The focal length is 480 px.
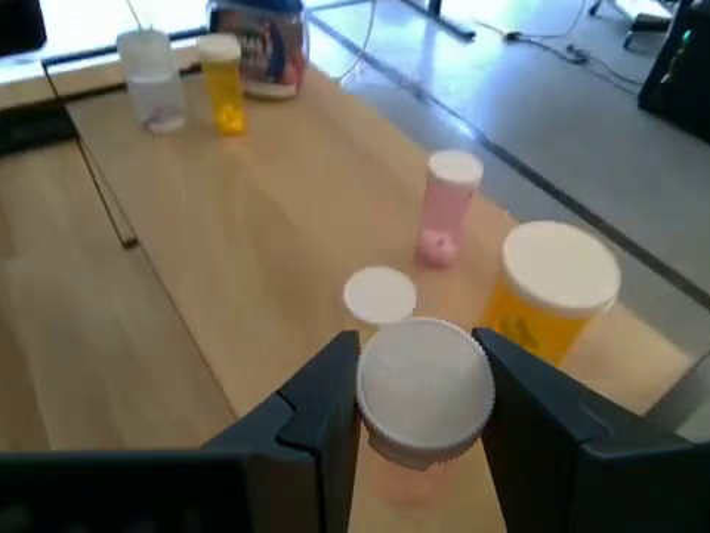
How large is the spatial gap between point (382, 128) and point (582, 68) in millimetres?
2866

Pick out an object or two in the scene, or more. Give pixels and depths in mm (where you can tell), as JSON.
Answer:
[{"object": "wider amber bottle", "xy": [553, 296], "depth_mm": 168}, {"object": "small yellow vial", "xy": [224, 86], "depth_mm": 318}, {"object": "pink vial", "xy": [450, 208], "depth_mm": 232}, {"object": "clear vial", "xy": [150, 79]}]

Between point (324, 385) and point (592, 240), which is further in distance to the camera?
point (592, 240)

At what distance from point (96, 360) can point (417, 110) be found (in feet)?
7.043

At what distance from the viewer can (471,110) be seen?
231.8cm

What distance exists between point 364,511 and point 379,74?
8.542 ft

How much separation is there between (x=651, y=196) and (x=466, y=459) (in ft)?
6.932

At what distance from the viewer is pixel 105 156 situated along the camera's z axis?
322mm

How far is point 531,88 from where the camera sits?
251.0cm

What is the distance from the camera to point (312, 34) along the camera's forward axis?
112.56 inches

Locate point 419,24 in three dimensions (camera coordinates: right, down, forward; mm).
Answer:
(412, -1538, 3027)

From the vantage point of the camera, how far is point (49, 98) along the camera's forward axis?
60.2 cm

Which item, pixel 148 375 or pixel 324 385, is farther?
pixel 148 375

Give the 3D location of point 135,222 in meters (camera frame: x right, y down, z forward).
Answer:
(-0.126, -0.025, 0.281)

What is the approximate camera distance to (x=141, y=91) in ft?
1.071

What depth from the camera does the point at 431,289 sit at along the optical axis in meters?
0.255

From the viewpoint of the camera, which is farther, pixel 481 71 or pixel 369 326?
pixel 481 71

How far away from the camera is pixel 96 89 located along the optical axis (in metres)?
0.379
